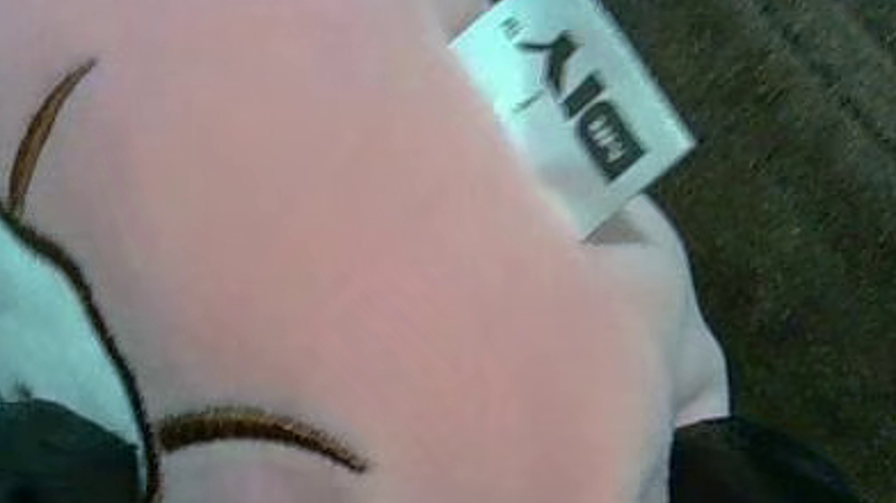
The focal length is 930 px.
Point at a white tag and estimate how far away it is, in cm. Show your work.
Pixel: (547, 56)
Edge pixels: (510, 136), (632, 50)
Apparent size = sqrt((632 - 510)**2 + (136 - 50)**2) = 149 px
True size ~ 1.3 cm
Depth = focal length * true size / apparent size = 930 * 1.3 / 149 = 8.1 cm
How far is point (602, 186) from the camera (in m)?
0.09
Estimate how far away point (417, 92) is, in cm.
9.0
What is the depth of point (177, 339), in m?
0.10
